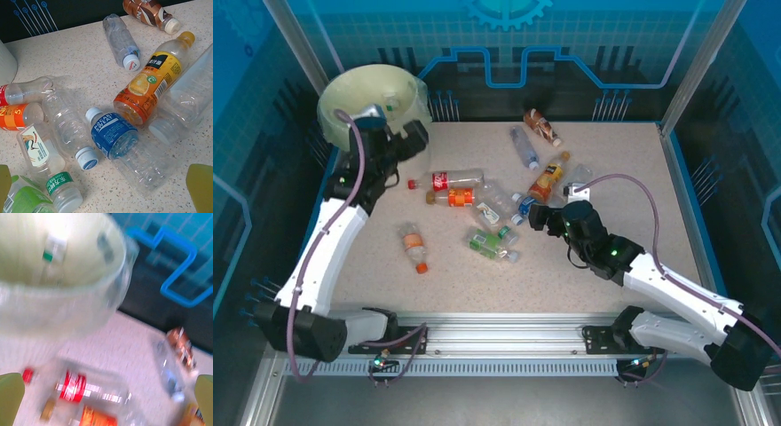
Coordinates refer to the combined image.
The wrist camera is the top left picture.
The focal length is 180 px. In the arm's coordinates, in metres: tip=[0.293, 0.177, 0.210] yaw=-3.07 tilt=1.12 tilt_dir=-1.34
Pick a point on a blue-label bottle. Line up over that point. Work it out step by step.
Blue-label bottle: pixel (114, 135)
Where the gripper would land: (143, 212)
Gap right in the image ~ -0.018 m
Gap up in the image ~ 0.089 m
Image right, in the arm's axes = (cos(yaw), sin(yaw)) = (cos(-3.07), sin(-3.07)) = (-0.997, -0.072)
Image up, in the arm's axes = (-sin(yaw), cos(yaw)) = (0.072, -0.997)
Move = gap right * image right + gap up * image up = -0.018 * (-0.997, -0.072) + 0.089 * (0.072, -0.997) = (0.024, -0.087) m
Target = tip + move = (0.293, 0.177) + (0.024, -0.087) = (0.317, 0.090) m
Length of the move = sqrt(0.024**2 + (-0.087)**2) = 0.090 m
Lined up already (within 0.02 m)? 0.090 >= 0.02, so no
